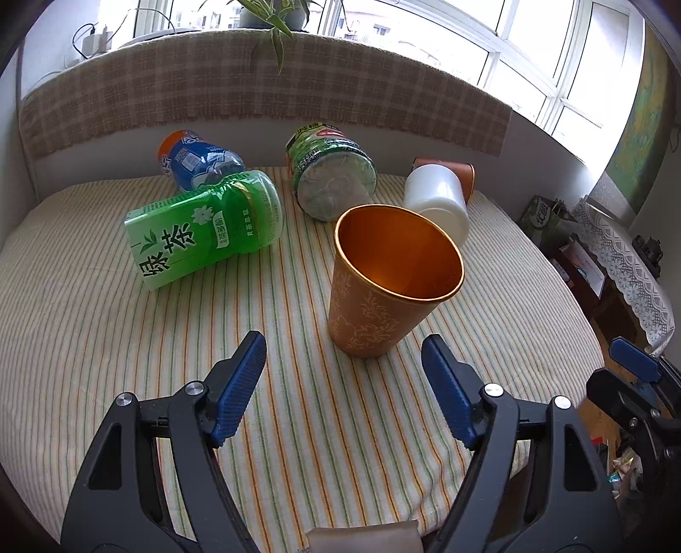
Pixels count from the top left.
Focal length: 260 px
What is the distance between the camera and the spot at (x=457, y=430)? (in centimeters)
6.8 centimeters
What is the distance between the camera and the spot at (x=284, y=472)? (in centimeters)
11.5 centimeters
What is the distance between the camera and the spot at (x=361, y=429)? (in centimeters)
14.3 centimeters
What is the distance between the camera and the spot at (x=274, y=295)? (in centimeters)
20.1 centimeters
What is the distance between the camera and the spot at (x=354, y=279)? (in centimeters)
11.8 centimeters
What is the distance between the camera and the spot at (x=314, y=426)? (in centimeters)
14.0 centimeters
